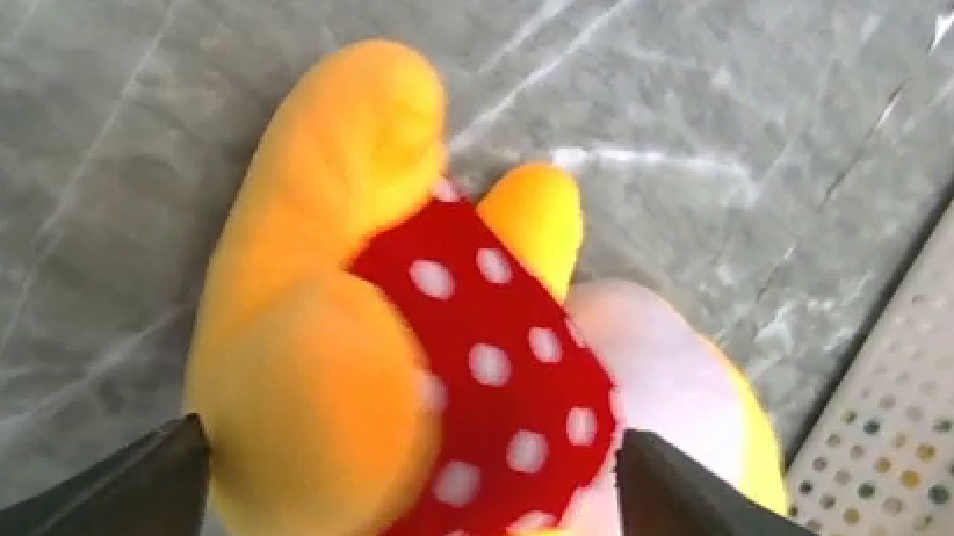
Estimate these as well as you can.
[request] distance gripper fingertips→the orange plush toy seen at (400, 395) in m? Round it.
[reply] roughly 0.01 m
